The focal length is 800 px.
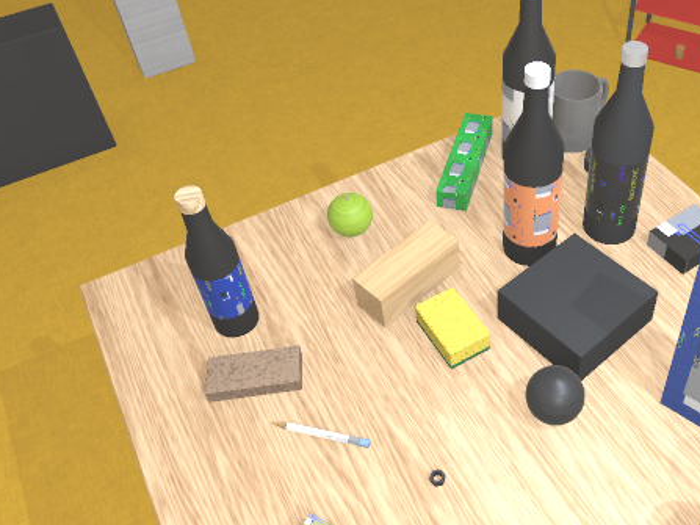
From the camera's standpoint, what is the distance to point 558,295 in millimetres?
974

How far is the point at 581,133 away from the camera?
47.24 inches

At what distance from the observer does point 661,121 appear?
2362mm

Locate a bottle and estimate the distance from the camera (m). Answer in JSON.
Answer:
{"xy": [216, 267], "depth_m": 0.978}

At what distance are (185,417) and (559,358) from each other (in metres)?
0.46

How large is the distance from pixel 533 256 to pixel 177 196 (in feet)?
1.54

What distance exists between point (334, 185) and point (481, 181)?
22.8 cm

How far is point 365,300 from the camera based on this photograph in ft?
3.44

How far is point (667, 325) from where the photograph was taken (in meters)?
0.99

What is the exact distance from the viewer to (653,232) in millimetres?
1058

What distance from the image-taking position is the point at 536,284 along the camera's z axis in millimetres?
991

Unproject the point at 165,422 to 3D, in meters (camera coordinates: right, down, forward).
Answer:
(-0.220, 0.192, 1.008)

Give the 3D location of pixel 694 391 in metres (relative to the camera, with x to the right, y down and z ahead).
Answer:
(0.385, 0.145, 0.858)

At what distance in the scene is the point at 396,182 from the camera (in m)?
1.24

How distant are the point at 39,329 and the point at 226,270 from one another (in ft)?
4.33
